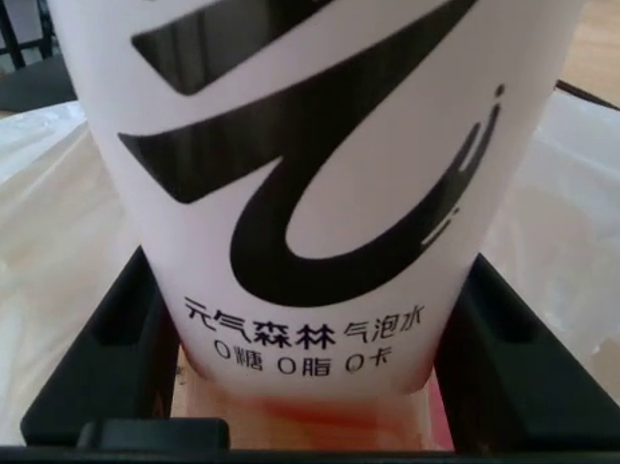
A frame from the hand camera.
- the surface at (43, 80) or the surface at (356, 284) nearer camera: surface at (356, 284)
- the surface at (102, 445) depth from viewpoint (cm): 5.8
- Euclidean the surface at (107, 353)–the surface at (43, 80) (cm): 52.5
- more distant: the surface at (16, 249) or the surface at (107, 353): surface at (16, 249)
